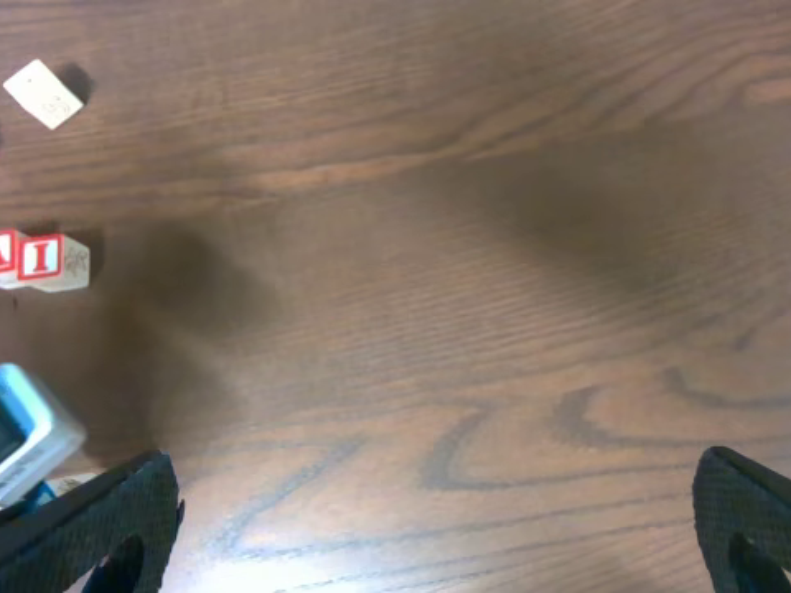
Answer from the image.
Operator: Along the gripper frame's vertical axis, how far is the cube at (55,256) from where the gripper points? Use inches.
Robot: Down: 2.0in.
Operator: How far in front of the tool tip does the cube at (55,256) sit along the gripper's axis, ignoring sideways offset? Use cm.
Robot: 25.7cm.
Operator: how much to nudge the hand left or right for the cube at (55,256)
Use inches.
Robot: Left: 9.8in.
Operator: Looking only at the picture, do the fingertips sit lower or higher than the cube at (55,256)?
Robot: Lower.
